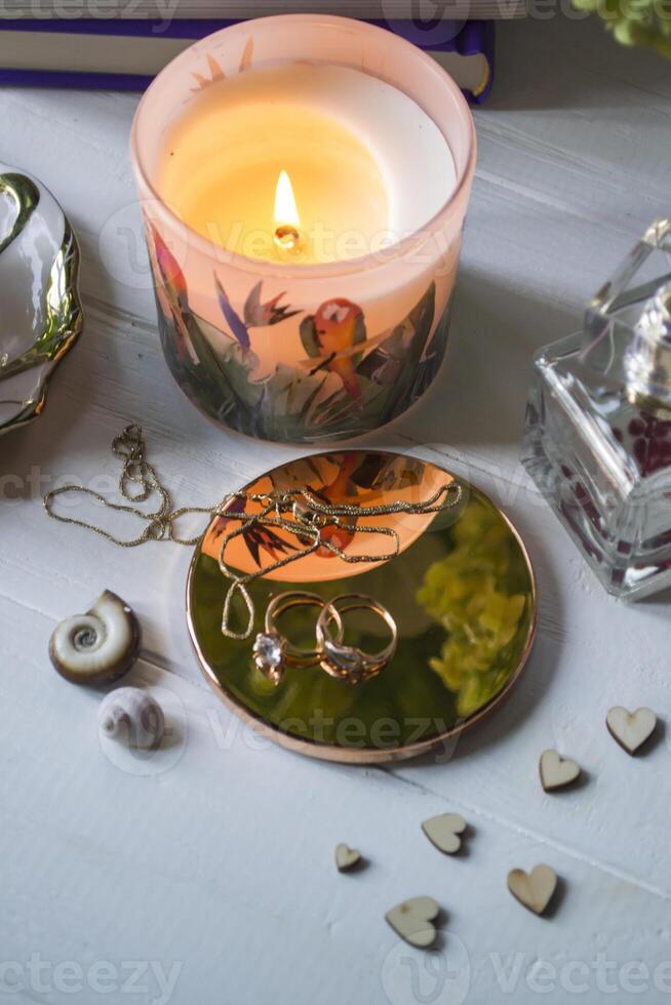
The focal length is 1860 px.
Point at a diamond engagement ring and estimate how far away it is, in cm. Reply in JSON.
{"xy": [279, 645], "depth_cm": 46.6}
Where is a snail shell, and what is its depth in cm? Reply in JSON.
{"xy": [96, 642], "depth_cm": 47.4}
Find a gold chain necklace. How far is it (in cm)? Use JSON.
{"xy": [268, 514], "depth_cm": 49.3}
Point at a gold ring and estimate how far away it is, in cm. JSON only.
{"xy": [352, 654], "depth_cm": 46.3}
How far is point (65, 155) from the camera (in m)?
0.56
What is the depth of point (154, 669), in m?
0.48
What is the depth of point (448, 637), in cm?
47.3
